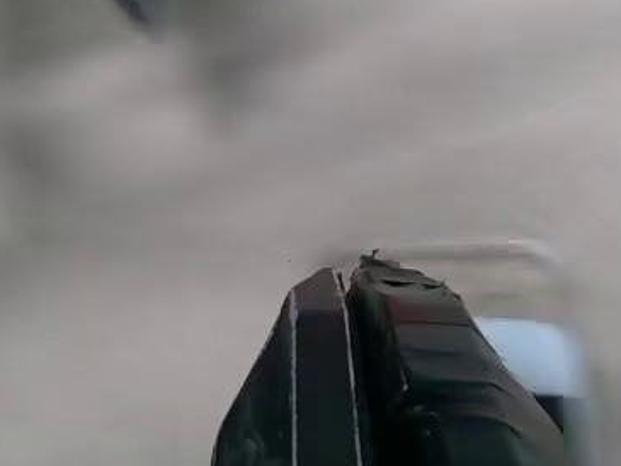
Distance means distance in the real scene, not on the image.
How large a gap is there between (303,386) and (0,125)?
14.3 cm

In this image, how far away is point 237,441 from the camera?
0.06 m

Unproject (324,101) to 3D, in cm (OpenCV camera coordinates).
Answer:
(0.4, -3.6, 18.5)

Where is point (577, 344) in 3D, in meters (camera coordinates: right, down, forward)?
(0.061, 0.026, 0.156)

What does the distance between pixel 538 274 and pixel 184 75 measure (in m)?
0.11

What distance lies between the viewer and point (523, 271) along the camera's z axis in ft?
0.54

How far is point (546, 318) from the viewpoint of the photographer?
159mm

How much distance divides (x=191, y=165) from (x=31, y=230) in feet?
0.14

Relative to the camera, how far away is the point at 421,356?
6.7 centimetres

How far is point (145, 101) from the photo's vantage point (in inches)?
7.10

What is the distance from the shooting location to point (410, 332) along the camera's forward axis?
0.233ft

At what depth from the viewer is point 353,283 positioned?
8.7cm

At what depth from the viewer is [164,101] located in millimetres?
181

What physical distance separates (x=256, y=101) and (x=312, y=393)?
130mm

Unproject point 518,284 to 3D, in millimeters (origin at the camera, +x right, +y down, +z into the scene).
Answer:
(49, 12, 163)

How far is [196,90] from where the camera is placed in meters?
0.18
